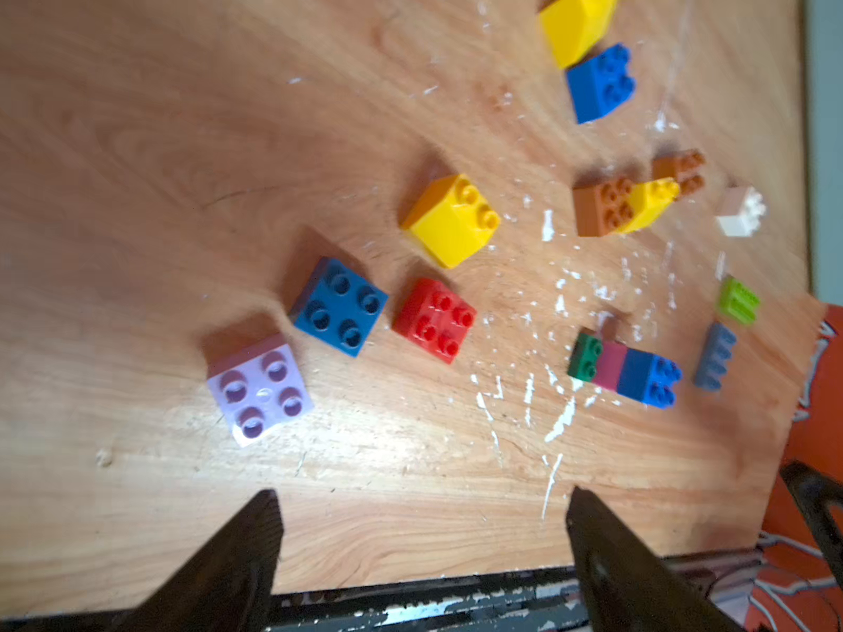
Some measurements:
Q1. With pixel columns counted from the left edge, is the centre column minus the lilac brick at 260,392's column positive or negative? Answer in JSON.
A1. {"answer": "positive"}

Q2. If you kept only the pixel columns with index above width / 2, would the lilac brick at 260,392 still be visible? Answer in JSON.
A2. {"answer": "no"}

